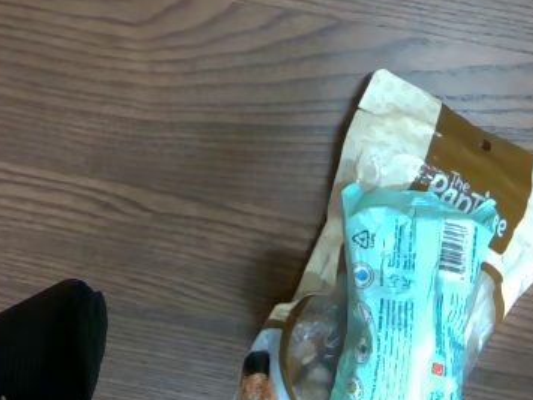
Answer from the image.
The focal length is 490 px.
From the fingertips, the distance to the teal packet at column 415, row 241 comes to 16 centimetres.
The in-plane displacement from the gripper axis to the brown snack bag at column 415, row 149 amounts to 5 centimetres to the right and 5 centimetres down.
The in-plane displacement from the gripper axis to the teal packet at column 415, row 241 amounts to 4 centimetres to the right and 8 centimetres down.
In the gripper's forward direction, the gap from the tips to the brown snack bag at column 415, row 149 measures 16 centimetres.
